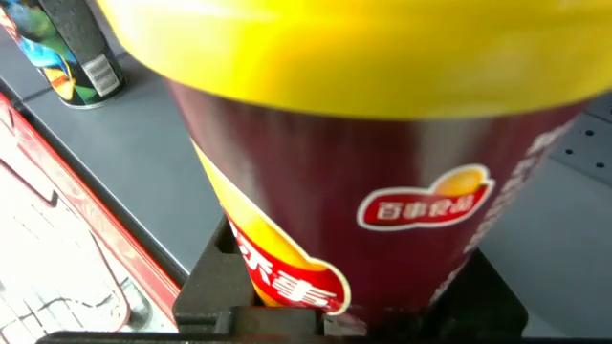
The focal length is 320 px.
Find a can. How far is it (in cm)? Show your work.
Pixel: (52, 28)
Opposite edges: (33, 65), (95, 20)
Apparent size = √((95 − 33)² + (65 − 20)²) = 77 px
Actual size ≈ 6.6 cm
Depth = focal length × actual size / apparent size = 320 × 6.6 / 77 = 27.4 cm
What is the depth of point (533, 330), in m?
0.20
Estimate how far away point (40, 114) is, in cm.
30.8
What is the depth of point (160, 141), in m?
0.29
